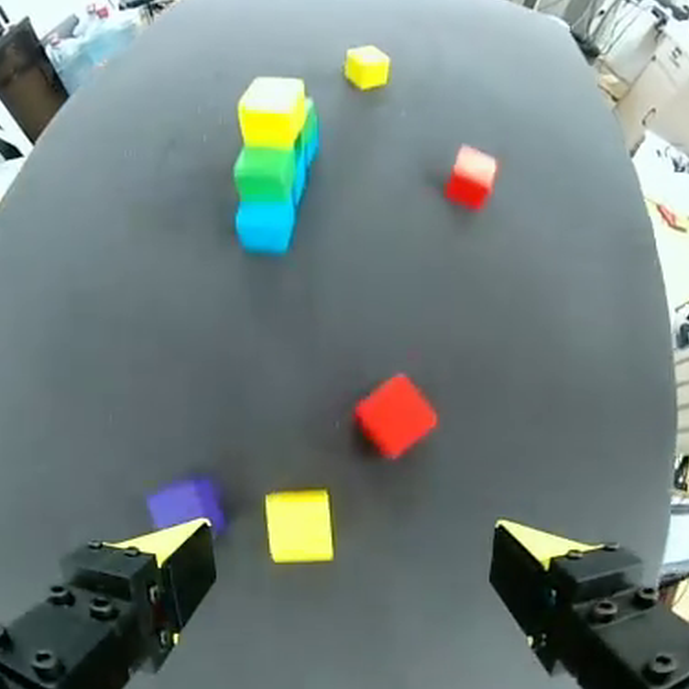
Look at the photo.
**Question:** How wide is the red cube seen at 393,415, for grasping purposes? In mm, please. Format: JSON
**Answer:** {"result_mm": 35}

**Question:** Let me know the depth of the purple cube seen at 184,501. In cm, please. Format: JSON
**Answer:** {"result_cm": 18.1}

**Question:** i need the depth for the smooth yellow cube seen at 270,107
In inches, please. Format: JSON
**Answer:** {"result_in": 6.6}

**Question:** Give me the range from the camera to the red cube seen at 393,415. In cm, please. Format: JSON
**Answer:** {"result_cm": 19.7}

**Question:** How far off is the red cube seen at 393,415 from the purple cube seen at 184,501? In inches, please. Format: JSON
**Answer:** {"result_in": 4.6}

